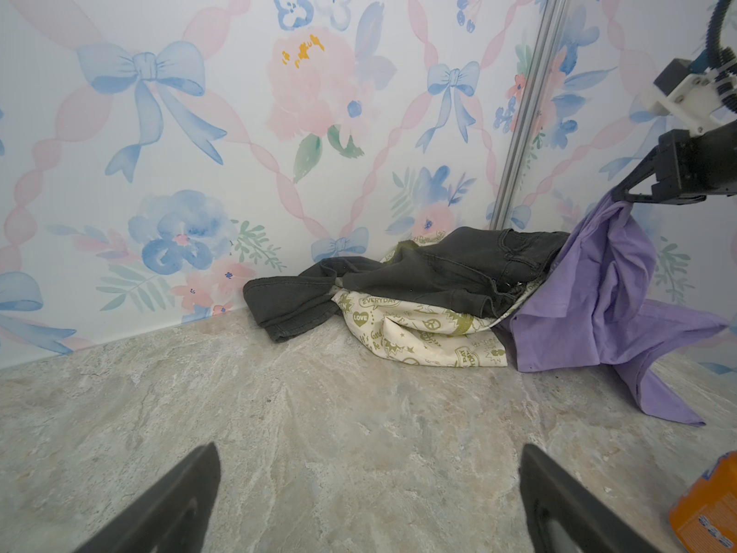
The image puts the point at x=279, y=163 at a depth of 21.9 inches.
The image puts the point at x=725, y=360 at a depth of 22.6 inches.
The image puts the point at x=494, y=314 at a depth of 20.0 inches.
The image puts the point at x=36, y=191 at a depth of 16.2 inches.
The image puts the point at x=85, y=218 at a depth of 17.7 inches.
The image puts the point at x=500, y=430 at a depth of 16.3 inches.
Looking through the camera, the point at x=227, y=394 is about 17.1 inches away.
The point at x=85, y=218 and the point at x=36, y=191 sit about 2.2 inches from each other.
